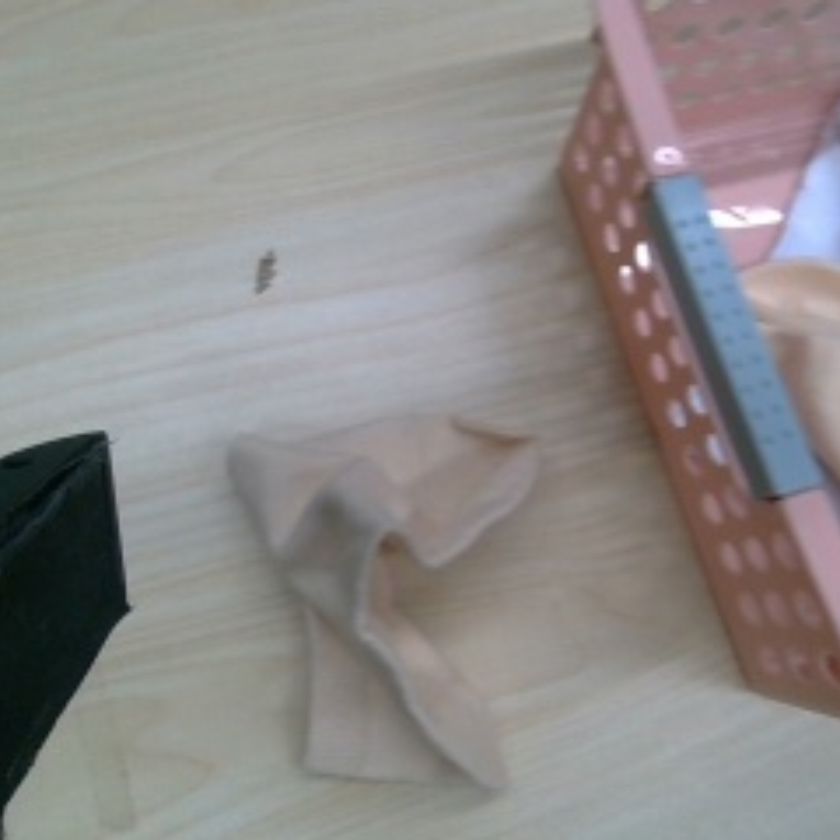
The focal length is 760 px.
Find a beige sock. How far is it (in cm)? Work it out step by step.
Position in the image: (379, 495)
Edges: (364, 778), (385, 422)
Apparent span = sqrt((385 - 364)^2 + (778 - 422)^2) = 357 px
True span ≈ 10.7 cm
Depth = focal length * true span / apparent span = 760 * 10.7 / 357 = 22.8 cm
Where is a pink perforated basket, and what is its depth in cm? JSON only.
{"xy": [726, 75], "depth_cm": 25.3}
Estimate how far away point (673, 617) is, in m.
0.239
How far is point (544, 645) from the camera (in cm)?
23.4
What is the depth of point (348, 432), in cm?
24.5
